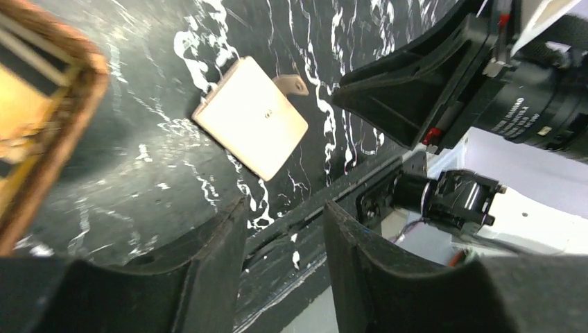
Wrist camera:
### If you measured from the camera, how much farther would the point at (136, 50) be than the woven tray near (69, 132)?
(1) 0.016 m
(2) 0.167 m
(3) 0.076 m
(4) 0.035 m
(3)

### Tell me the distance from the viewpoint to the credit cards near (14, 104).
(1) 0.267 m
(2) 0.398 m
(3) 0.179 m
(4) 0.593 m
(3)

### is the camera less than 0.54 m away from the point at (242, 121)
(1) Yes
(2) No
(1)

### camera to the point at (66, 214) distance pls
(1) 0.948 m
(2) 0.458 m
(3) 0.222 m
(3)

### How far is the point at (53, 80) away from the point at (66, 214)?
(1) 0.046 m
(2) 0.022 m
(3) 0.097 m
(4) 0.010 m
(3)

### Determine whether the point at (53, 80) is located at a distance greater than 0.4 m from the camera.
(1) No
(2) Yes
(1)

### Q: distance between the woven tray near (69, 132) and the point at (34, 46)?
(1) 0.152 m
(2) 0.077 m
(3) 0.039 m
(2)

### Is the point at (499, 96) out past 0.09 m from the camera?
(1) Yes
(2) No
(1)

